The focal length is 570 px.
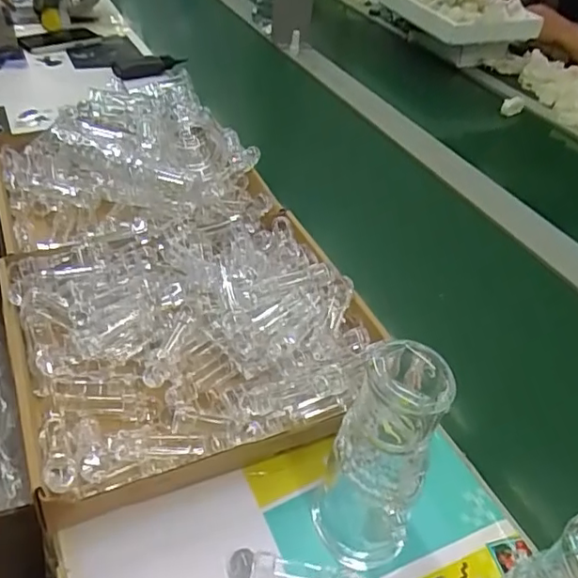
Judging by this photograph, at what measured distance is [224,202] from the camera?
2.279ft

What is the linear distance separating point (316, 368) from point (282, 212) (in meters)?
0.240

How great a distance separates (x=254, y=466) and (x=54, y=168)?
1.576ft

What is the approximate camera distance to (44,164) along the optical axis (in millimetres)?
734

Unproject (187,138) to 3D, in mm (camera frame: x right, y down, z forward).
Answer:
(-134, -198, 757)

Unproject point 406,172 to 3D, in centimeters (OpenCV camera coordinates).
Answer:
(22.5, -22.3, 110.9)

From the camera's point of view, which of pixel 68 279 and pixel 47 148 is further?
pixel 47 148

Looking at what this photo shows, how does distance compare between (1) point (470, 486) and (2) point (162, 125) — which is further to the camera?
(2) point (162, 125)

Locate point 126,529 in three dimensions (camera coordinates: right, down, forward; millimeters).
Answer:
(-123, 181, 428)

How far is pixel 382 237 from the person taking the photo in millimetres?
1262

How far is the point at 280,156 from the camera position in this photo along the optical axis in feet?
3.923

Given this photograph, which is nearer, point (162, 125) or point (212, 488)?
point (212, 488)

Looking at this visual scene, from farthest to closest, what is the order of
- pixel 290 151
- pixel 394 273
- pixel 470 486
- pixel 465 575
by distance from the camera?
pixel 394 273 > pixel 290 151 > pixel 470 486 > pixel 465 575

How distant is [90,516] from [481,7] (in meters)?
1.324

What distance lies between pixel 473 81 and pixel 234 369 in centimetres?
115.9

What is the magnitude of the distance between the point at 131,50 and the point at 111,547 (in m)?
1.028

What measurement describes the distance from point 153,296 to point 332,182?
2.356 feet

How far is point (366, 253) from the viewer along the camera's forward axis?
1.304 meters

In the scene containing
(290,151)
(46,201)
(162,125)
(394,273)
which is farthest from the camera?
(394,273)

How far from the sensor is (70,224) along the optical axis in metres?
0.694

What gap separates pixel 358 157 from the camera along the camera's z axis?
112.9cm

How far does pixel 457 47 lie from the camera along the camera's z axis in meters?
1.322

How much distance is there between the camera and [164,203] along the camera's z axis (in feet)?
2.212
